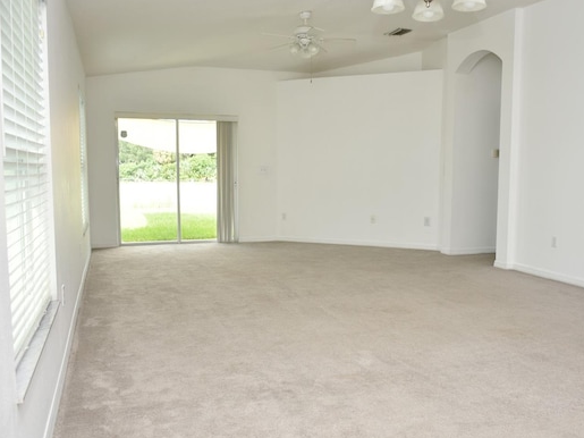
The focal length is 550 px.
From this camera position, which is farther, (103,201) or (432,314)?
(103,201)

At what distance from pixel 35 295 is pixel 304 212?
7154 millimetres

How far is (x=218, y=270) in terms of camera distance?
268 inches

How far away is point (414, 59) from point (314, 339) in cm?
634

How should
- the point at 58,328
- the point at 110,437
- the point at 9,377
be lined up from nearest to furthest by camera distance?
the point at 9,377 → the point at 110,437 → the point at 58,328

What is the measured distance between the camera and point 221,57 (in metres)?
8.53

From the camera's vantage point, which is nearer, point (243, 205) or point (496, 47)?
point (496, 47)

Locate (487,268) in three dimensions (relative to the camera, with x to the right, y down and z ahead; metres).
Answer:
(2.46, 0.62, 6.84)

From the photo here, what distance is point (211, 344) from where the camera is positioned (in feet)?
12.8

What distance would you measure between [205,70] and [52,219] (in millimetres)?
6740

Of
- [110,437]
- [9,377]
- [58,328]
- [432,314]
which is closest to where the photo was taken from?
[9,377]

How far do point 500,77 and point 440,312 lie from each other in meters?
4.74

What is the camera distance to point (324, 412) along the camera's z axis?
2769mm

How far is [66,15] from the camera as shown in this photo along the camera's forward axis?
4.77 meters

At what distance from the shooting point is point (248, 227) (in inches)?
381

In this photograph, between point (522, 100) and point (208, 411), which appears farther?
point (522, 100)

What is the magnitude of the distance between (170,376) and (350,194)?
620 centimetres

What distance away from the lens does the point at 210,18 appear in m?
6.16

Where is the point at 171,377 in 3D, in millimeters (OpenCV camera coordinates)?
(-710, 936, 3285)

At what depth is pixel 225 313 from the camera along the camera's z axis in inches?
187

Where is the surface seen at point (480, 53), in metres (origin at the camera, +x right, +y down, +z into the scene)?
(2.54, -2.22, 7.33)

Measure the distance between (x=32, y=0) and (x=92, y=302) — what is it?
317 cm

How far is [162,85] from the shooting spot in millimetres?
9135
